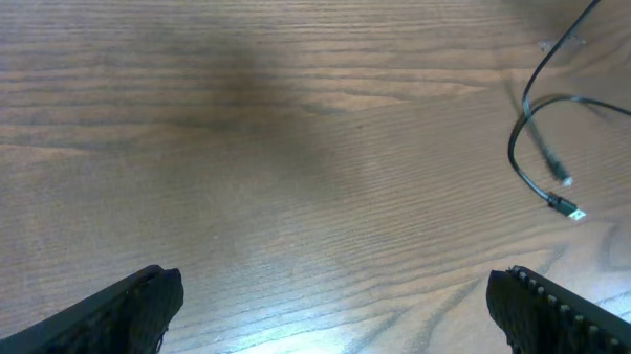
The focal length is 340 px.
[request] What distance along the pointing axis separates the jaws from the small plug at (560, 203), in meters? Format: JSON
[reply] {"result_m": 0.234}
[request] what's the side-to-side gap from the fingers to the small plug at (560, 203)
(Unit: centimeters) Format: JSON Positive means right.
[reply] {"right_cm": 23.5}
